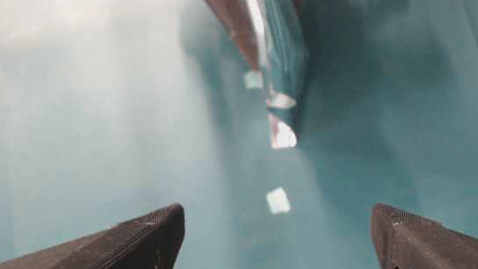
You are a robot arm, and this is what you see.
the scrap width estimate: 14mm
depth of the bag: 231mm
